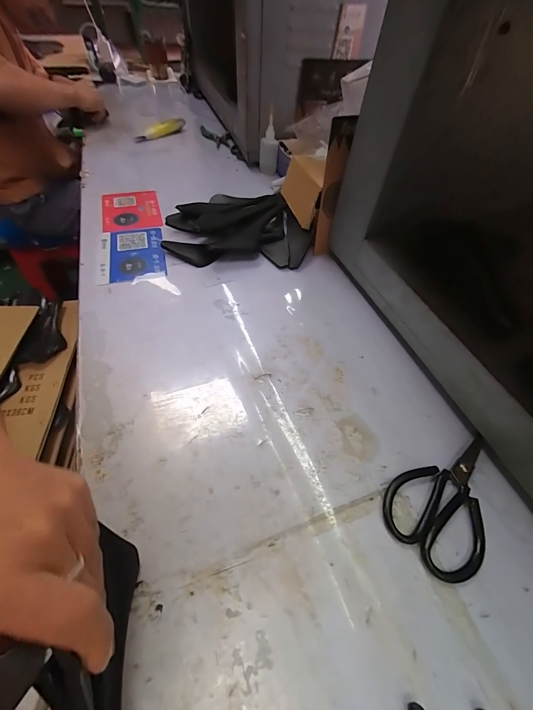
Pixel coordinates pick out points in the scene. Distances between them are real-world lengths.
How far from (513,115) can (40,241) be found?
55.27 inches

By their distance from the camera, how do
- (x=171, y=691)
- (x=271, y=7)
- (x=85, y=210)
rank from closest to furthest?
(x=171, y=691)
(x=271, y=7)
(x=85, y=210)

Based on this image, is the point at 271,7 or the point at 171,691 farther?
the point at 271,7

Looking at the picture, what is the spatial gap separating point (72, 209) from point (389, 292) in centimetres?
116.8

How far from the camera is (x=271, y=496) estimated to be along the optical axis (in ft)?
1.024

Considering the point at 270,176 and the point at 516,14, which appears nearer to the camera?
the point at 516,14

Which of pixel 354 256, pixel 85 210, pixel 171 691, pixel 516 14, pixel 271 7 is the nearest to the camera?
pixel 171 691

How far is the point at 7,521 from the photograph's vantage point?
0.152 m

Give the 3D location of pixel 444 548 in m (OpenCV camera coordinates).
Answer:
(0.186, 0.202, 0.294)

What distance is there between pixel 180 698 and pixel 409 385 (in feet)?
1.307

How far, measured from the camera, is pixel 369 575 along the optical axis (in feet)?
0.906

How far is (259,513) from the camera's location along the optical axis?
0.991 ft

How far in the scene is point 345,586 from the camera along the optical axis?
27.0 cm

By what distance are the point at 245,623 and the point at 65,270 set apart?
6.082 feet

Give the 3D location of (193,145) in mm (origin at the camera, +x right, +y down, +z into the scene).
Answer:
(-233, -671, 903)

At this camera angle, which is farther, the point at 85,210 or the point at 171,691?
the point at 85,210

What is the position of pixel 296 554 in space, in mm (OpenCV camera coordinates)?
(30, 200, 283)

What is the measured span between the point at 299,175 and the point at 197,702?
0.815m

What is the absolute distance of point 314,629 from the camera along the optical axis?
25.1cm

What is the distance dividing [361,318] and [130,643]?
47.8 centimetres

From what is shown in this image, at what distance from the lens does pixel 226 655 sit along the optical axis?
0.238 meters

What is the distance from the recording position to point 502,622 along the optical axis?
0.855 ft

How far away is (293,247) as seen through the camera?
55.5 centimetres
